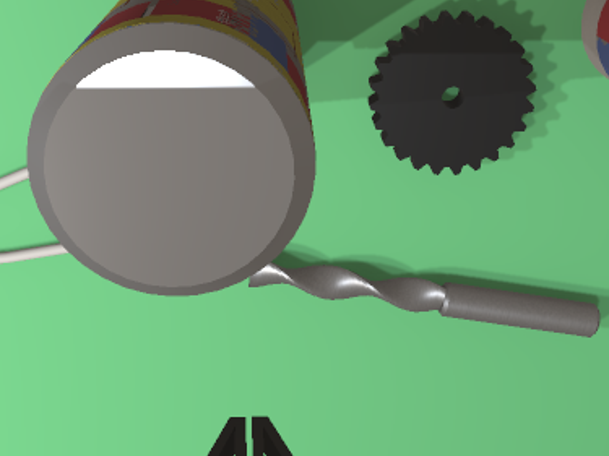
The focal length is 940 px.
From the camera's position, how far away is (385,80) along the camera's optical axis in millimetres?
290

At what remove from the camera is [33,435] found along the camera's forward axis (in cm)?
34.8

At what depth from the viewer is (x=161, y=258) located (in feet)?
0.572

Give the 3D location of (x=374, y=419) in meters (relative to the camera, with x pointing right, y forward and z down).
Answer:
(0.025, 0.349, 0.070)

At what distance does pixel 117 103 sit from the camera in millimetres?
162

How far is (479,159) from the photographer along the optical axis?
0.301 m

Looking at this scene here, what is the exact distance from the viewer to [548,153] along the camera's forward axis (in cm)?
31.1

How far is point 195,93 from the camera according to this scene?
0.532 feet

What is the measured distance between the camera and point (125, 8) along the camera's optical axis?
18.6cm

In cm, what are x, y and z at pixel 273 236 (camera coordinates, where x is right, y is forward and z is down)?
(-0.6, 17.3, 0.1)
